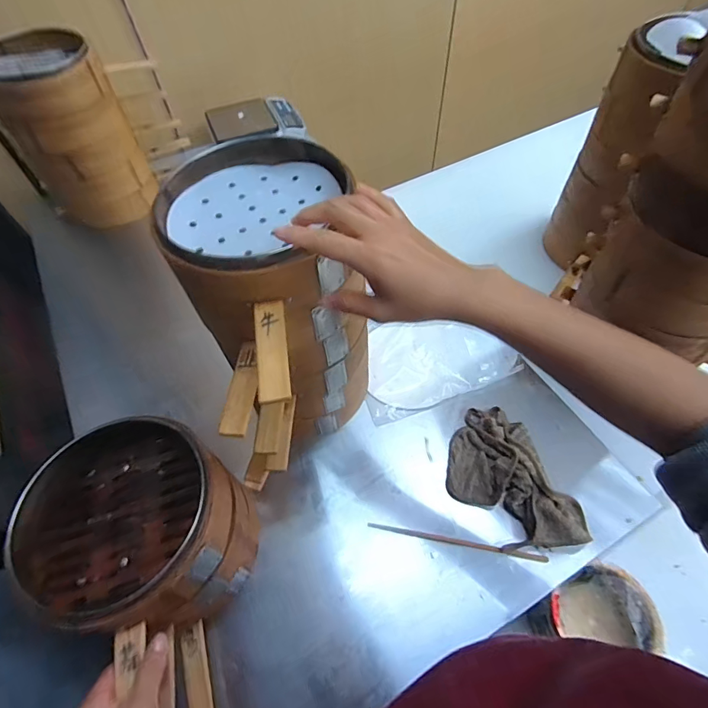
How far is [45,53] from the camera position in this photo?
0.747 meters

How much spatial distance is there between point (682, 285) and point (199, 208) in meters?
0.545

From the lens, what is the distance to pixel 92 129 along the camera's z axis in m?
0.754

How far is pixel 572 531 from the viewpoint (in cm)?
54.6

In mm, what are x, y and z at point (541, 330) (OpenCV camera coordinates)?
(136, -17, 305)

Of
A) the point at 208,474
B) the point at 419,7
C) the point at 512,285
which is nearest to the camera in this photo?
the point at 512,285

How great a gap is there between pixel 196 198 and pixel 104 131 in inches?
20.40

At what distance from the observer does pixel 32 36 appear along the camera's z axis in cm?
72.8

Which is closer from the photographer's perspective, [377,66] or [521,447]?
[521,447]

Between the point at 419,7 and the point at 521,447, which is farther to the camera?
the point at 419,7

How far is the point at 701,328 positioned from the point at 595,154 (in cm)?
33.7

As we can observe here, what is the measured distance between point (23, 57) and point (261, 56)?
50.8cm

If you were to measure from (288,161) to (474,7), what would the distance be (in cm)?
111.6

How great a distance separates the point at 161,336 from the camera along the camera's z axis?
2.837 feet

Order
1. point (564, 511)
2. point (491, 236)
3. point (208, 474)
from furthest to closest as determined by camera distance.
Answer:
point (491, 236), point (564, 511), point (208, 474)

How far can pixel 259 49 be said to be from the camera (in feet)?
3.359

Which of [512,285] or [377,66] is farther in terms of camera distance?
[377,66]

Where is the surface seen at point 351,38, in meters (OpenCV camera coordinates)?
(-0.007, -0.862, 1.153)

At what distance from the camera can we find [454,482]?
601mm

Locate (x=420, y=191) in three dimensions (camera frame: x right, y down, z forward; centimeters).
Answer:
(16.8, -41.1, 106.8)

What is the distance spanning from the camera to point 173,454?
1.563 feet

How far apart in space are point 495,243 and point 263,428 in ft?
2.686

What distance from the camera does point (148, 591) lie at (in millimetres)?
363
